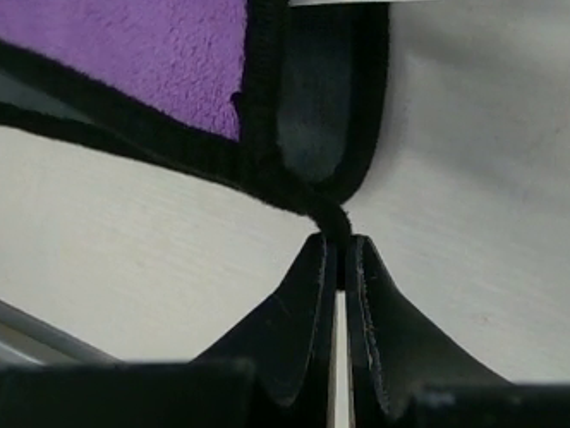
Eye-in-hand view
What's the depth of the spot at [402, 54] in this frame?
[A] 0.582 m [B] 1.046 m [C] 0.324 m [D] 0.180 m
[D]
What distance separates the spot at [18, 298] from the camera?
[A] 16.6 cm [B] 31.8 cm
[B]
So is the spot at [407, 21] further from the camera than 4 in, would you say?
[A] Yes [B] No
[A]
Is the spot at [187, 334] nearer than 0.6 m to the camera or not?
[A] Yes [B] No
[A]
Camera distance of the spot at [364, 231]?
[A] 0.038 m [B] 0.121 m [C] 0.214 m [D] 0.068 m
[C]
